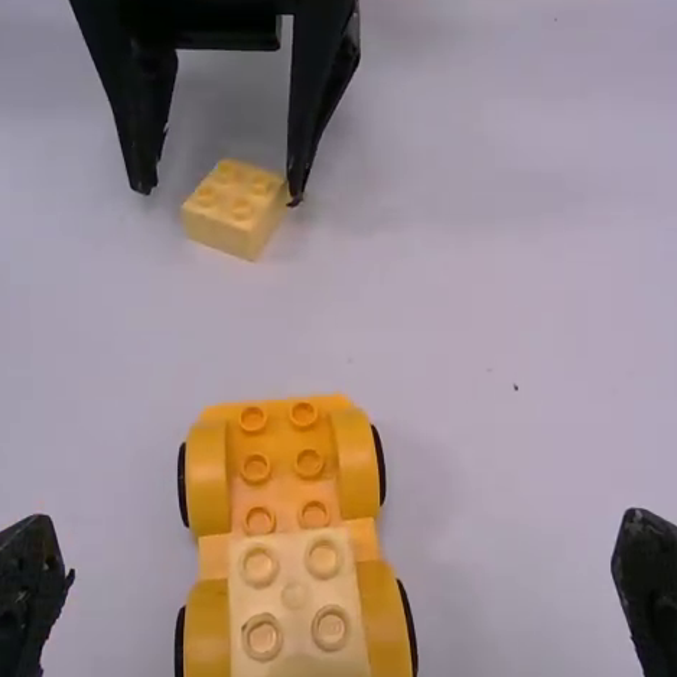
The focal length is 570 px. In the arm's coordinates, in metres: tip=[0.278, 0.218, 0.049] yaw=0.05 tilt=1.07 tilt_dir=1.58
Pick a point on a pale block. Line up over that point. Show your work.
Pale block: pixel (292, 605)
Where the gripper would land: (324, 600)
Gap right in the picture: about -0.008 m
Gap up in the picture: about -0.002 m
Picture right, in the arm's axes = (cos(yaw), sin(yaw)) = (cos(0.05), sin(0.05)) = (0.999, 0.050)
Picture up, in the arm's axes = (-sin(yaw), cos(yaw)) = (-0.050, 0.999)
Move = gap right * picture right + gap up * picture up = -0.008 * (0.999, 0.050) + (-0.002) * (-0.050, 0.999) = (-0.008, -0.002) m
Target = tip + move = (0.278, 0.218) + (-0.008, -0.002) = (0.270, 0.216) m
Distance to move = sqrt((-0.008)^2 + (-0.002)^2) = 0.008 m
Lined up before the move (within 0.02 m)? 0.008 < 0.02, so yes
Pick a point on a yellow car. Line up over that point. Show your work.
Yellow car: pixel (283, 484)
Where the gripper would land: (324, 600)
Gap right in the picture: about -0.012 m
Gap up in the picture: about 0.035 m
Picture right, in the arm's axes = (cos(yaw), sin(yaw)) = (cos(0.05), sin(0.05)) = (0.999, 0.050)
Picture up, in the arm's axes = (-sin(yaw), cos(yaw)) = (-0.050, 0.999)
Move = gap right * picture right + gap up * picture up = -0.012 * (0.999, 0.050) + 0.035 * (-0.050, 0.999) = (-0.014, 0.034) m
Target = tip + move = (0.278, 0.218) + (-0.014, 0.034) = (0.264, 0.252) m
Distance to move = sqrt((-0.014)^2 + 0.034^2) = 0.037 m
Lined up before the move (within 0.02 m)? 0.037 >= 0.02, so no
